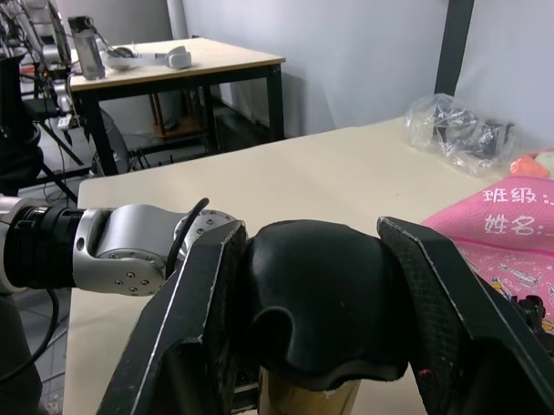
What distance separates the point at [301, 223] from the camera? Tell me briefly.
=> The point at [301, 223] sits 8.6 cm from the camera.
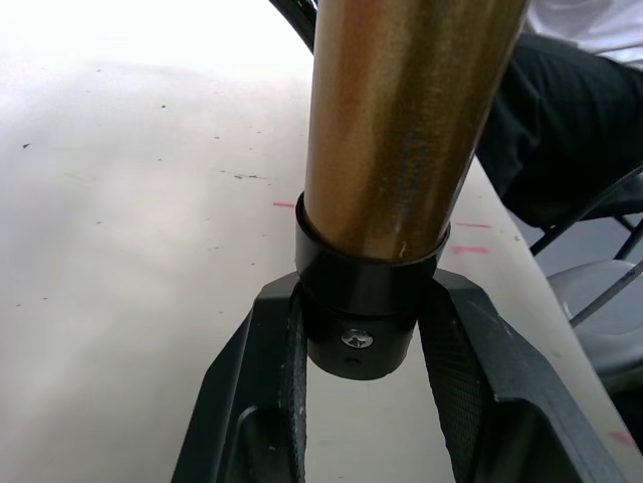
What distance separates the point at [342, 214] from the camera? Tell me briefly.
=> The point at [342, 214] sits 6.9 cm from the camera.
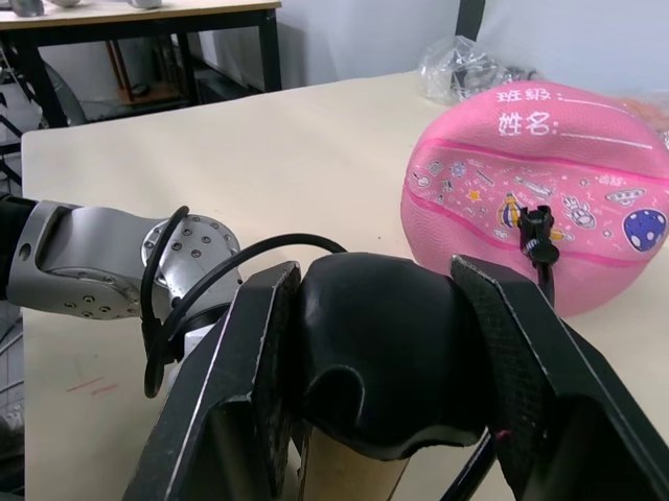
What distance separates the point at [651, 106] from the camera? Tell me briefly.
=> The point at [651, 106] sits 51.3 cm from the camera.
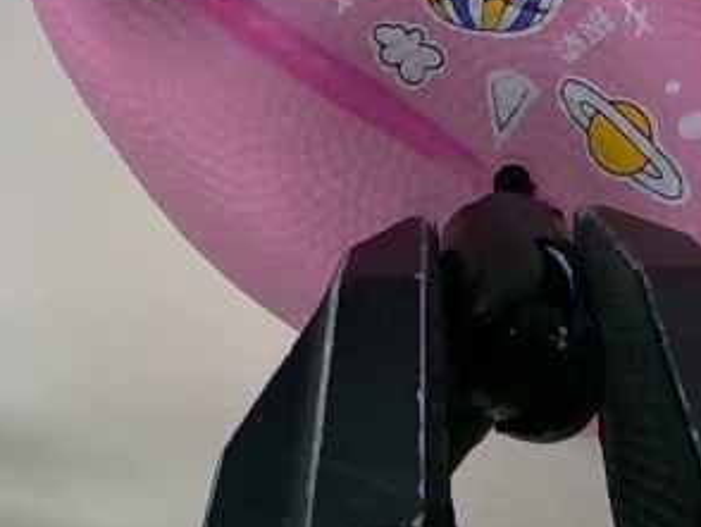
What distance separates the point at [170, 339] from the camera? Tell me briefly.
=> The point at [170, 339] sits 18.2 cm from the camera.
